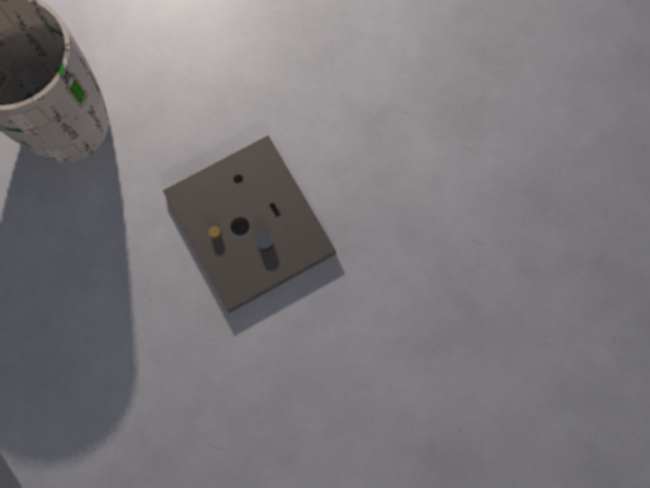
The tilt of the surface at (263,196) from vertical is 90°.
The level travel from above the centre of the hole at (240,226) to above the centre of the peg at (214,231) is 20 millimeters.
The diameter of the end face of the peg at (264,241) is 13 millimeters.
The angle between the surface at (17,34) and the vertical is 2°.
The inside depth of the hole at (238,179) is 4 millimeters.
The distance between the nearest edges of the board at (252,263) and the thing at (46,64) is 69 millimeters.
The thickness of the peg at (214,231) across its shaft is 9 millimeters.
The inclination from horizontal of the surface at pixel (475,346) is 0°.
